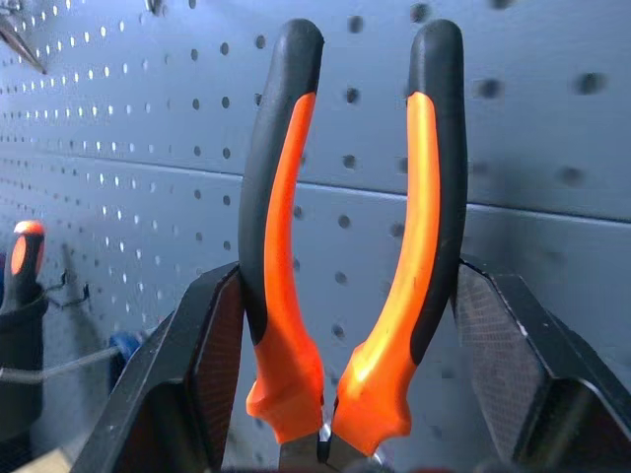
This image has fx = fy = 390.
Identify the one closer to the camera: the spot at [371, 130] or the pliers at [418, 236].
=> Looks like the pliers at [418, 236].
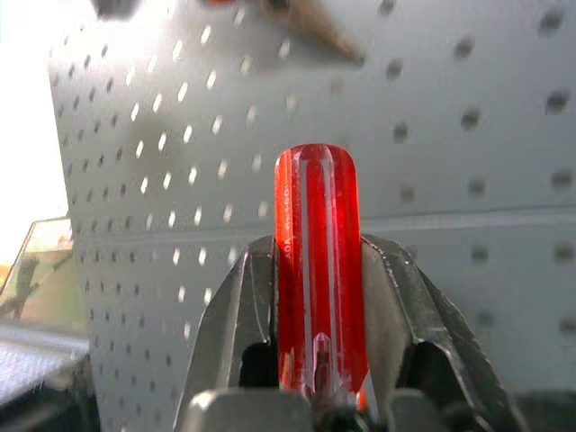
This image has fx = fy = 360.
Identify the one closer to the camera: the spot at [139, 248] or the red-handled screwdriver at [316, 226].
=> Looks like the red-handled screwdriver at [316, 226].
